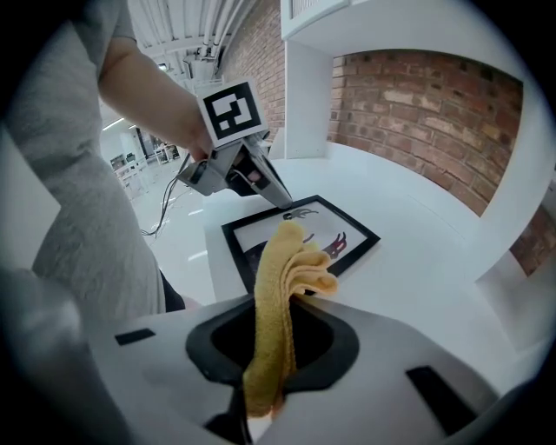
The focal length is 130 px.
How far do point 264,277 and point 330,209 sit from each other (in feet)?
0.638

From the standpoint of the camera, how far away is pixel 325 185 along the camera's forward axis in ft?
1.110

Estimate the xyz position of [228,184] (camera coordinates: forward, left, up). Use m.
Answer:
(0.196, 0.078, 0.067)

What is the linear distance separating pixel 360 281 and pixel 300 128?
1.970 ft

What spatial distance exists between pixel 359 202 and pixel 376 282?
0.197 m

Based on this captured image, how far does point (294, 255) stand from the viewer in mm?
108

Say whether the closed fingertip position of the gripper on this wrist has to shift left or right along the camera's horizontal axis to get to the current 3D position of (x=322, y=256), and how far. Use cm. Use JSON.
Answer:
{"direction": "right", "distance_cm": 4.9}

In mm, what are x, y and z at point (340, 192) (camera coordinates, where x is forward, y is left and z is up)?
(310, -163, 87)

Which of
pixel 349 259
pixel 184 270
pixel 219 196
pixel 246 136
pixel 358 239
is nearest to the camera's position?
pixel 246 136

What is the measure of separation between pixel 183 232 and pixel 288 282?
67.63 inches

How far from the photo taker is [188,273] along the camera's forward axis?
40.10 inches

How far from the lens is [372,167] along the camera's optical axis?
422 millimetres

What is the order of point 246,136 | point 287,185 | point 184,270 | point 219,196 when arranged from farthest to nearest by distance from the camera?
point 184,270
point 287,185
point 219,196
point 246,136

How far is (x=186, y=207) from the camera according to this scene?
1771 mm

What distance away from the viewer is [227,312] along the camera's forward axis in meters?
0.069

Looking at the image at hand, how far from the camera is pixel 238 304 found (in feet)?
0.264

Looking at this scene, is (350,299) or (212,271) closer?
(350,299)

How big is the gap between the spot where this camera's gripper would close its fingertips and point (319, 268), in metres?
0.047

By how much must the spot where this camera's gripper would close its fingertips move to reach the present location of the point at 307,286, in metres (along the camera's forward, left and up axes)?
(0.004, -0.034, -0.001)

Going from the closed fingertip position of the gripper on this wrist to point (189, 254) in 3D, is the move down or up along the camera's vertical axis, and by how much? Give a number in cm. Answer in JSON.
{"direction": "down", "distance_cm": 22.4}

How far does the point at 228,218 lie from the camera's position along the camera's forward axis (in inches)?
9.10

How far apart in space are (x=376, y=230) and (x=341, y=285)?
139 millimetres

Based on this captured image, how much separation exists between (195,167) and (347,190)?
13.46 inches

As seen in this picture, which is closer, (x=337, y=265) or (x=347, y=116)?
(x=337, y=265)

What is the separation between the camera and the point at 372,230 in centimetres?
20.5

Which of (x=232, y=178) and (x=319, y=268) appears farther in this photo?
(x=232, y=178)

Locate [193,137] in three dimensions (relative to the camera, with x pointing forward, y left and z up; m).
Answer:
(0.141, 0.114, 0.121)
